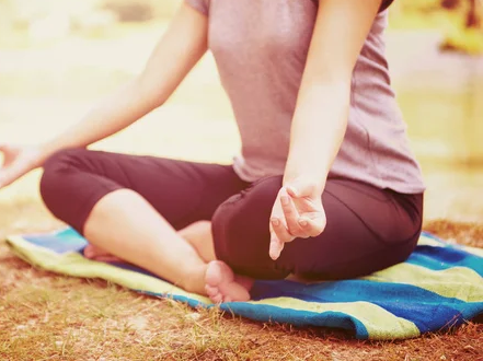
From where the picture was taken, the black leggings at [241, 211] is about 2.02 m away.
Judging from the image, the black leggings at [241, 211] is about 0.78 m long.
